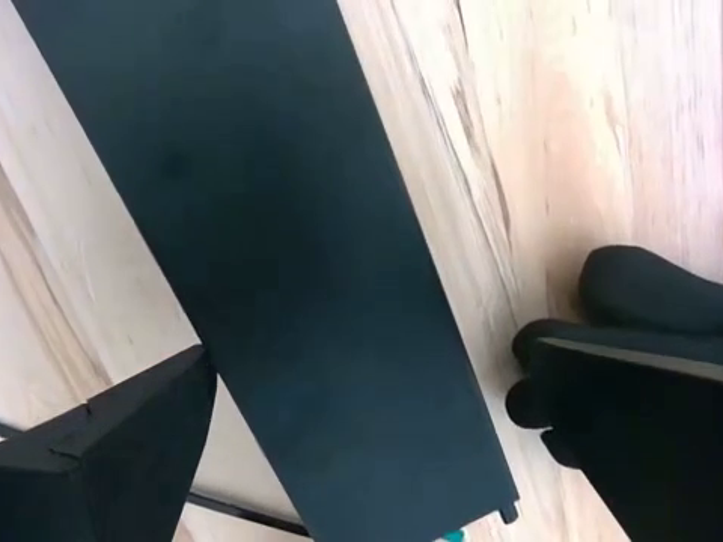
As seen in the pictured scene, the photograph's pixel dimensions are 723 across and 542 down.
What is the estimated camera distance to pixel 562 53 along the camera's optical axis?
0.154 m

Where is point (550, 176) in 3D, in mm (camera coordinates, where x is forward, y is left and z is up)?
(163, -61, 30)

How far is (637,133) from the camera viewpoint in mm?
166

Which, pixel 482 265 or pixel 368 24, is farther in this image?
pixel 482 265

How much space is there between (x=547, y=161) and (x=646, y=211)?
43 millimetres

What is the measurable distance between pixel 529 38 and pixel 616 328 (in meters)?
0.096

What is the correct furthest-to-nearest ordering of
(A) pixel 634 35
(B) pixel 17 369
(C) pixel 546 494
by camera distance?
(C) pixel 546 494 > (A) pixel 634 35 > (B) pixel 17 369

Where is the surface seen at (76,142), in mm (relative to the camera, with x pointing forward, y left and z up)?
(125, 76, 34)

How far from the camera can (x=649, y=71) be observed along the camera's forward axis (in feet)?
0.532

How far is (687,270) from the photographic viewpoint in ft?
0.558

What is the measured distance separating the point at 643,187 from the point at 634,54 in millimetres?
43

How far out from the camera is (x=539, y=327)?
15.9 cm

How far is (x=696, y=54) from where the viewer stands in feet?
0.540

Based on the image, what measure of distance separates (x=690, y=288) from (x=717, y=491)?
0.385ft

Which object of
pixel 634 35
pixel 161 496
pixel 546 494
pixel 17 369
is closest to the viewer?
pixel 161 496

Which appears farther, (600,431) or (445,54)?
(445,54)

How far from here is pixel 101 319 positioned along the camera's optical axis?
0.137 meters

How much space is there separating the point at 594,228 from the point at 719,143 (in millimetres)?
52

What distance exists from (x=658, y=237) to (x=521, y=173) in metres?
0.059

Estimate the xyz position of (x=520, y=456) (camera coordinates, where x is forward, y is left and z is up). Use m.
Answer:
(0.191, -0.061, -0.071)

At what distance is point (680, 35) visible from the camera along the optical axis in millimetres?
162

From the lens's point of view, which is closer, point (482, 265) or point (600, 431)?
point (600, 431)

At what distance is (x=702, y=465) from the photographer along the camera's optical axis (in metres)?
0.071
